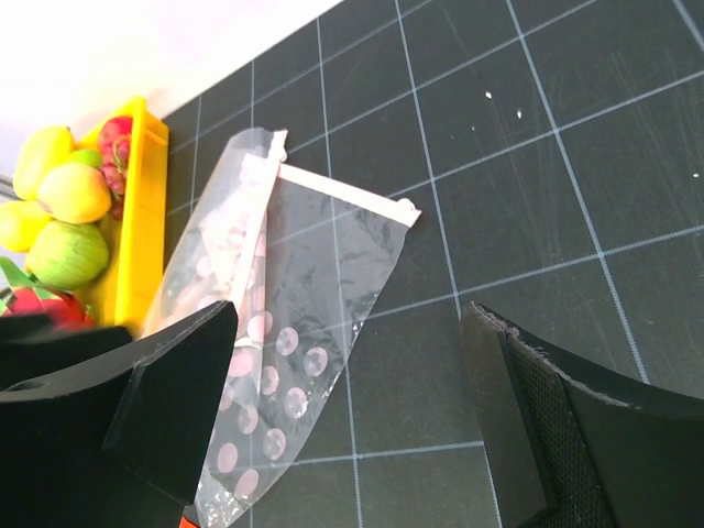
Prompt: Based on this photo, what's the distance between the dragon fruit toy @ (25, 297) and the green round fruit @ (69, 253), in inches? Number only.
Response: 2.8

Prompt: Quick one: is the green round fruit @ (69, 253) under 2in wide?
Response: No.

